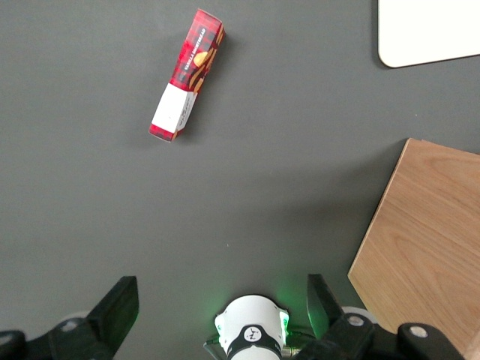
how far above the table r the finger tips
The tips are 18.1 inches up.
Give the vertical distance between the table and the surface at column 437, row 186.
Its height is 5.5 inches.
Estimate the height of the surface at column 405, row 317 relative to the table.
Its height is 8.5 inches.
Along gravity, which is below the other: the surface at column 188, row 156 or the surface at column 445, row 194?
The surface at column 188, row 156 is lower.
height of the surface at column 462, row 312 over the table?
It's 11.3 inches up.
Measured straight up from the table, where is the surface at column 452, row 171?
Its height is 6.1 inches.
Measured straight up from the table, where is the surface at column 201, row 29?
Its height is 3.7 inches.
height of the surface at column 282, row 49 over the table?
Its height is 0.0 inches.
